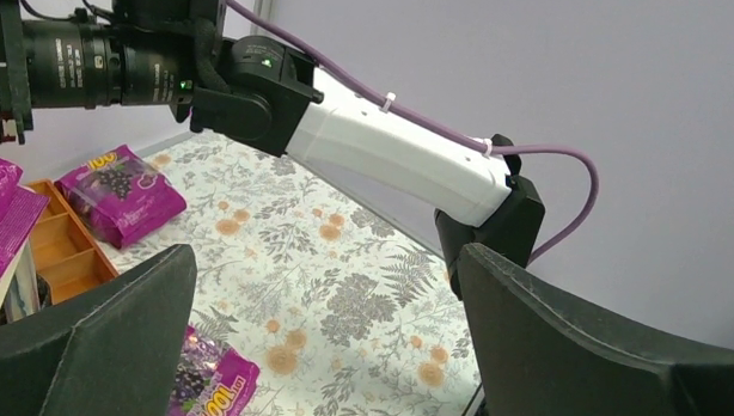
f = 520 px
Seen from the camera, pixel (12, 96) lies at a depth of 28 centimetres.
The range from the camera to pixel (658, 28) is 69 centimetres.
The distance between the camera and pixel (352, 194) comes out to 104 centimetres.
The distance between the camera and pixel (141, 12) comes out to 30 centimetres.
Comparing pixel (91, 151) and pixel (458, 144), the more distant object is pixel (91, 151).
The distance from the camera to pixel (323, 226) is 94 centimetres.
